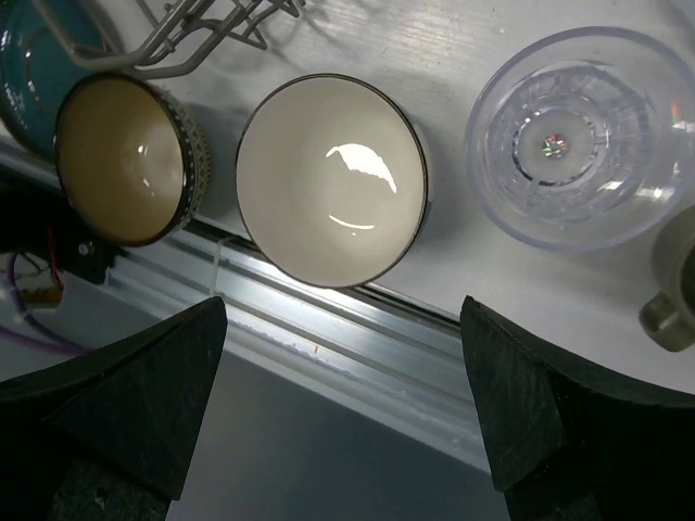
If a tool sits on the left side of the grey mug in the camera's view and pushes it sideways, will the grey mug move away from the gripper?
yes
If I slice the image with a vertical cut through the gripper, which piece, right or left, would contain the grey mug?
right
